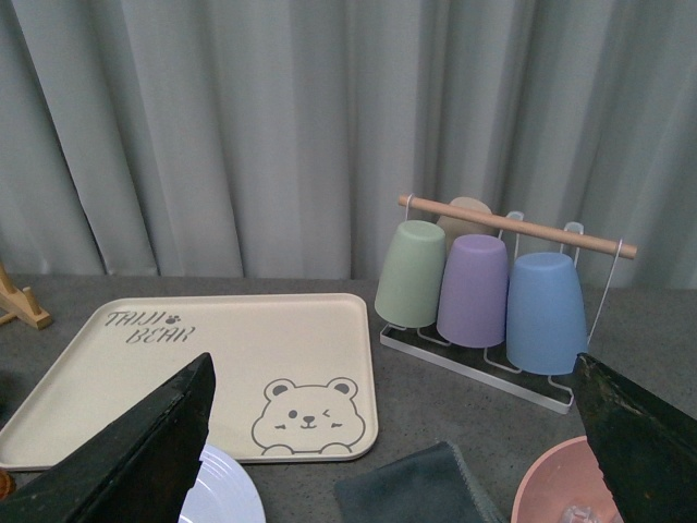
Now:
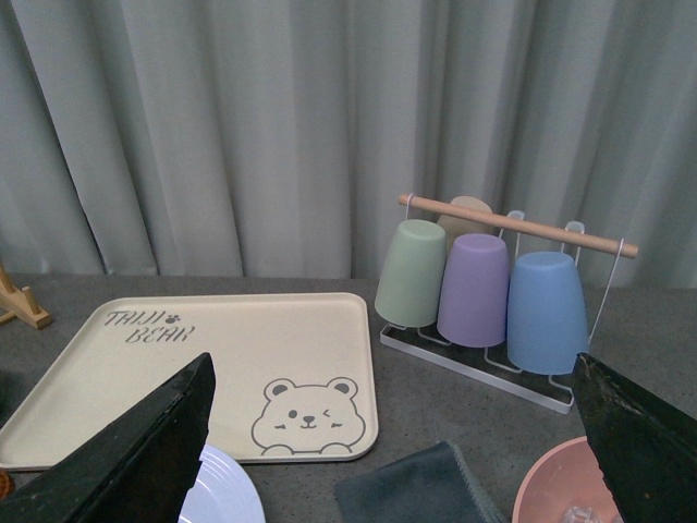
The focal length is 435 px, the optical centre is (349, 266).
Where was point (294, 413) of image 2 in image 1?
[294, 413]
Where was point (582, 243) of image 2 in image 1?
[581, 244]
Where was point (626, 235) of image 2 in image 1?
[625, 236]
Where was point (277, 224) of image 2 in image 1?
[277, 225]
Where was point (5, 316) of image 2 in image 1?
[6, 317]
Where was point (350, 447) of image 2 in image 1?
[350, 447]
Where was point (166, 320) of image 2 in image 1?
[166, 321]
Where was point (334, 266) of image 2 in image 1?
[334, 267]
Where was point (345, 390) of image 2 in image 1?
[345, 390]
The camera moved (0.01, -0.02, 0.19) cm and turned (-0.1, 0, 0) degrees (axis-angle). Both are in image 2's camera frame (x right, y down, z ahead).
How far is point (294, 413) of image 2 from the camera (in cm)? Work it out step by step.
Same point in image 1: (294, 413)
Lens distortion: small
Without the rotation = (294, 413) rotated by (0.1, 0, 0) degrees = (294, 412)
Disparity in y = 412 - 413 = -1 px, too small to triangulate
Depth by eye: about 46.3 cm
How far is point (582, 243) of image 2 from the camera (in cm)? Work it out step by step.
Same point in image 1: (581, 244)
Lens distortion: small
Without the rotation = (581, 244) rotated by (0.1, 0, 0) degrees = (581, 243)
Disparity in x = 581 - 582 = -1 px, too small to triangulate
Depth by eye: about 43.5 cm
